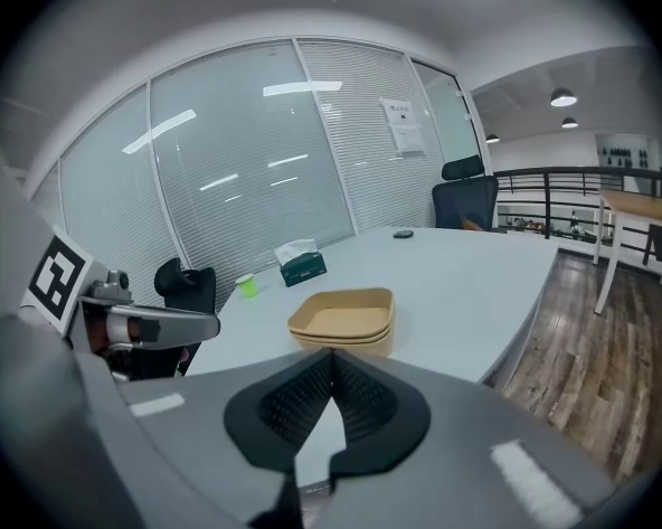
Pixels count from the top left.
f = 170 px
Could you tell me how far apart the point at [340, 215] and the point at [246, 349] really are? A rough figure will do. 0.95 metres.
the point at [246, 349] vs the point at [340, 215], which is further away The point at [340, 215].
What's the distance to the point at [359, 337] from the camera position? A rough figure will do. 0.20 metres.
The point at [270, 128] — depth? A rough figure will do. 0.83 metres.
